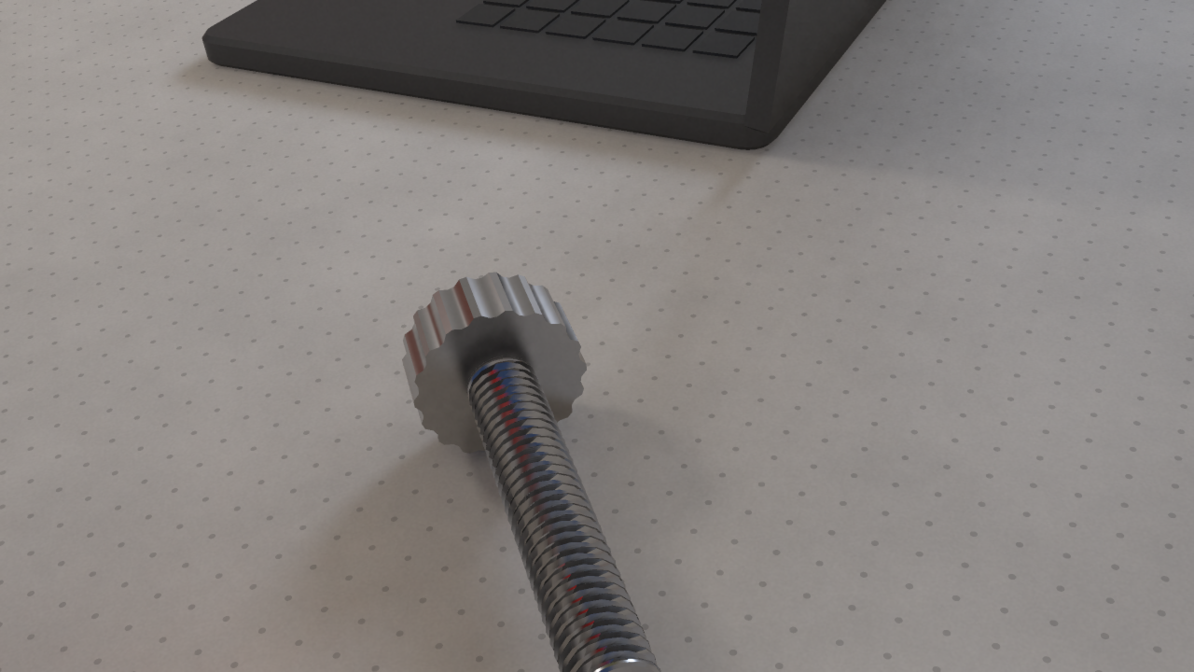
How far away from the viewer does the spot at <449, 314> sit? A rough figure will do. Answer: 0.26 meters
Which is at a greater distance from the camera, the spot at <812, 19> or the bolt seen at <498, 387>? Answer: The spot at <812, 19>
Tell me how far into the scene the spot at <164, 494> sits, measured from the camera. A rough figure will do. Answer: 0.28 meters
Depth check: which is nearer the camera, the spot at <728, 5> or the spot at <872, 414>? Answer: The spot at <872, 414>
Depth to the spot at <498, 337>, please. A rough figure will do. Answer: 0.26 meters
